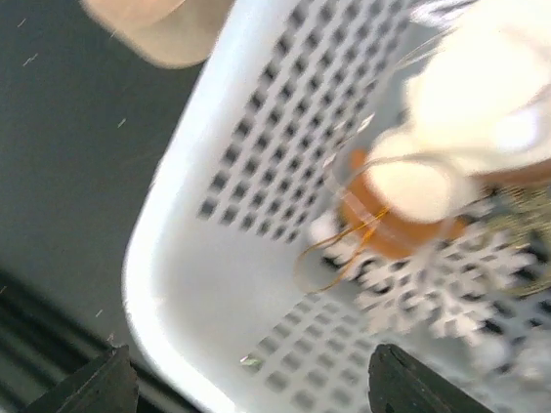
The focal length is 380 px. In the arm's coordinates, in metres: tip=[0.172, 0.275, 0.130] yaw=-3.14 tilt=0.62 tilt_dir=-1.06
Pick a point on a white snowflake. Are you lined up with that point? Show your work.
White snowflake: at (442, 285)
Where the gripper would land if lowered vertically: (311, 319)
Offset right in the picture ≈ 0.057 m
Offset up in the picture ≈ 0.014 m
Picture right, in the arm's axes = (cos(yaw), sin(yaw)) = (cos(-3.14), sin(-3.14)) = (-1.000, -0.002)
Picture up, in the arm's axes = (-sin(yaw), cos(yaw)) = (0.002, -1.000)
Move = offset right × picture right + offset up × picture up = 0.057 × (-1.000, -0.002) + 0.014 × (0.002, -1.000) = (-0.057, -0.014) m
Target = tip + move = (0.172, 0.275) + (-0.057, -0.014) = (0.115, 0.261) m
Distance to move = √((-0.057)² + (-0.014)²) = 0.059 m
Lined up (within 0.02 m)? 0.059 ≥ 0.02, so no
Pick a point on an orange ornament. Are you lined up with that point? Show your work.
Orange ornament: at (393, 217)
Where the gripper would land if lowered vertically: (311, 319)
Offset right in the picture ≈ 0.036 m
Offset up in the picture ≈ 0.046 m
Picture right, in the arm's axes = (cos(yaw), sin(yaw)) = (cos(-3.14), sin(-3.14)) = (-1.000, -0.002)
Picture up, in the arm's axes = (-sin(yaw), cos(yaw)) = (0.002, -1.000)
Move = offset right × picture right + offset up × picture up = 0.036 × (-1.000, -0.002) + 0.046 × (0.002, -1.000) = (-0.036, -0.046) m
Target = tip + move = (0.172, 0.275) + (-0.036, -0.046) = (0.136, 0.229) m
Distance to move = √((-0.036)² + (-0.046)²) = 0.058 m
Lined up (within 0.02 m)? 0.058 ≥ 0.02, so no
